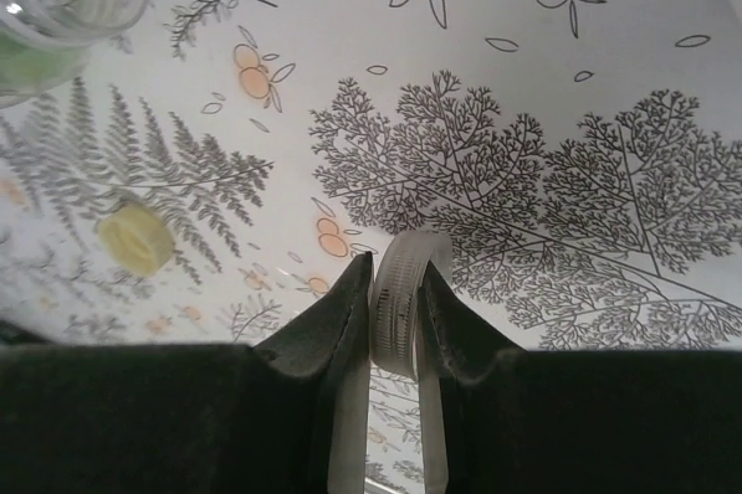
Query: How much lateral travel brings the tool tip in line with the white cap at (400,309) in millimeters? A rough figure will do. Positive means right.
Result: +2
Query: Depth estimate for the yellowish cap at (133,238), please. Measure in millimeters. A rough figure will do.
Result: 198
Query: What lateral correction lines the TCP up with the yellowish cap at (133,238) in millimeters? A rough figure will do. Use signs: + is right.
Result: -107
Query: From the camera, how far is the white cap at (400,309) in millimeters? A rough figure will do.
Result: 123
